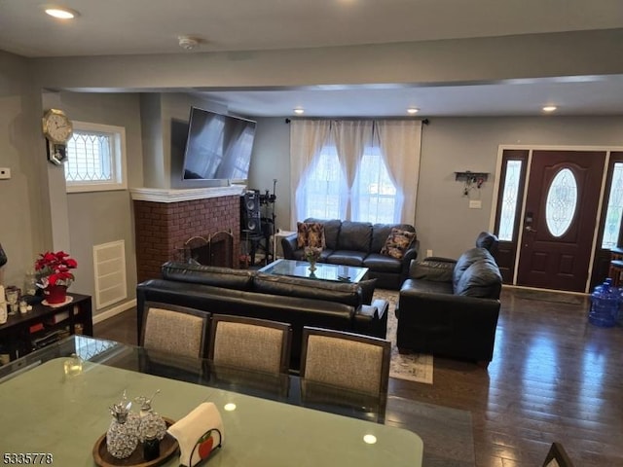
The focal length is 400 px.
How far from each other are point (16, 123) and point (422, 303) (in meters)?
3.62

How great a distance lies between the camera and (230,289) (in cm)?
306

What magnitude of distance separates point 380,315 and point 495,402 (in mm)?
1049

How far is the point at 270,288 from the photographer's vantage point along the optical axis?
302 centimetres

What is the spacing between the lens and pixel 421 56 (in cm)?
245

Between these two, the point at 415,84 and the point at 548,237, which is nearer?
the point at 415,84

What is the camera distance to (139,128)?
4449mm

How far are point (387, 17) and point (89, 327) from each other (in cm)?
327

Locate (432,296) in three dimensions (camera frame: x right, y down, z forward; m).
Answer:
(1.04, 0.54, 3.40)

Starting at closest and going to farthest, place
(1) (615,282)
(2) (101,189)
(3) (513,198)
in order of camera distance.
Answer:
1. (2) (101,189)
2. (1) (615,282)
3. (3) (513,198)

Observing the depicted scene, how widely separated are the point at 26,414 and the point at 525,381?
10.9ft

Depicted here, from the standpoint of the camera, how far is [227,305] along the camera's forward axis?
9.65 feet

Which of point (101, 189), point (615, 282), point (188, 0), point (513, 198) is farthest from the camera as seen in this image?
point (513, 198)

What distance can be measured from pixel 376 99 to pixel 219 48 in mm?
2431

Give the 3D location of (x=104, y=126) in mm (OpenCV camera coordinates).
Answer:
(-2089, -1077, 4023)

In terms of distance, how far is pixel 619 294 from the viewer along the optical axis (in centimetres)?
457

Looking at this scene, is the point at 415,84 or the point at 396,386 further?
the point at 396,386

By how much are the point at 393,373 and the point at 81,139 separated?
12.0 ft

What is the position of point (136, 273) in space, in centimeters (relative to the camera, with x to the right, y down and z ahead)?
(-204, 47, 464)

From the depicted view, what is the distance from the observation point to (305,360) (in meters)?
1.97

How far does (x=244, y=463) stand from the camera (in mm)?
1320

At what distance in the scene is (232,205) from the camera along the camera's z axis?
18.9 feet
